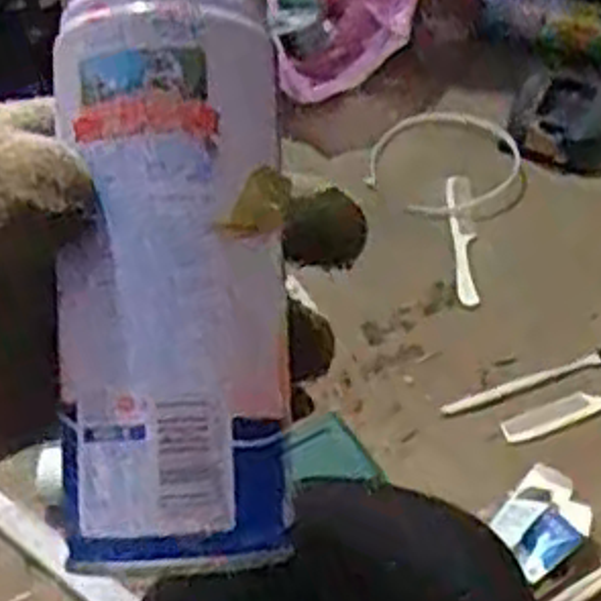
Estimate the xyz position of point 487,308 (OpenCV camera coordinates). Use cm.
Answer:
(16.0, 0.7, 96.9)

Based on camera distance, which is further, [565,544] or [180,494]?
[565,544]

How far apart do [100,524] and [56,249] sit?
0.063 metres

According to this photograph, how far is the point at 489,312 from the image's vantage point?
3.175 ft

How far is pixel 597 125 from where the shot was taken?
1035mm

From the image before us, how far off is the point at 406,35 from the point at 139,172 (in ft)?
2.585

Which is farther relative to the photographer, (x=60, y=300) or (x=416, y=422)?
(x=416, y=422)

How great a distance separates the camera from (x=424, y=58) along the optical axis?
101.9cm

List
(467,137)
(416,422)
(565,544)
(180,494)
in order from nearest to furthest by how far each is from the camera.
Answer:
(180,494)
(565,544)
(416,422)
(467,137)

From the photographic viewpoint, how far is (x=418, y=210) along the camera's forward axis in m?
0.999

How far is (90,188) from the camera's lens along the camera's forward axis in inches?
10.05

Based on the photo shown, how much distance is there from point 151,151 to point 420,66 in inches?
31.14

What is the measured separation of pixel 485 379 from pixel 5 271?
27.54 inches

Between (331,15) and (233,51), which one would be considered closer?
(233,51)

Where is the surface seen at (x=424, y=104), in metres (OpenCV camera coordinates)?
(0.111, -0.174, 1.025)

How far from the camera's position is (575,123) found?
3.385 ft

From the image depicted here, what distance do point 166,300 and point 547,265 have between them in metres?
0.776

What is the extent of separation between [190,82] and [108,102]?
0.062 ft

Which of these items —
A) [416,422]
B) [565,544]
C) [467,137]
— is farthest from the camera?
[467,137]

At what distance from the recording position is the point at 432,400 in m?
0.926

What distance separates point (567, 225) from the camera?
1.009 meters

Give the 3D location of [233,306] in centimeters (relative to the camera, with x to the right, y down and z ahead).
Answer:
(-1.5, 0.1, 25.8)

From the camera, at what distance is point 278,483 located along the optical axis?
0.262m
